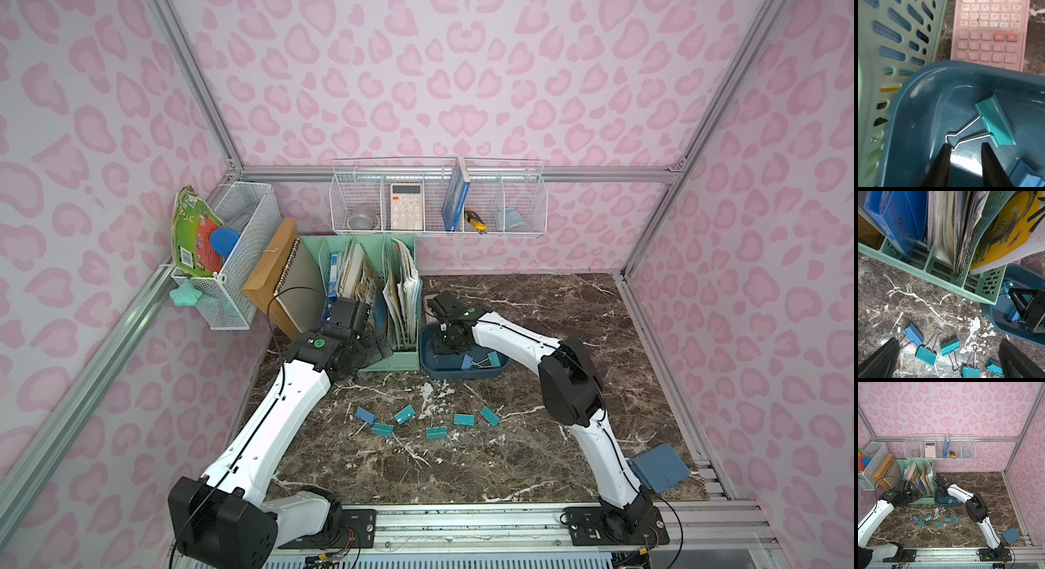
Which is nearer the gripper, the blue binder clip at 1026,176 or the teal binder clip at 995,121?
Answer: the teal binder clip
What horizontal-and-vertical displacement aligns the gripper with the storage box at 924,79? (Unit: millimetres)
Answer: left by 33 mm; up by 47 mm
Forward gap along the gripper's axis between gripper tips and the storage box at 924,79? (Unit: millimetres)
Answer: 25 mm
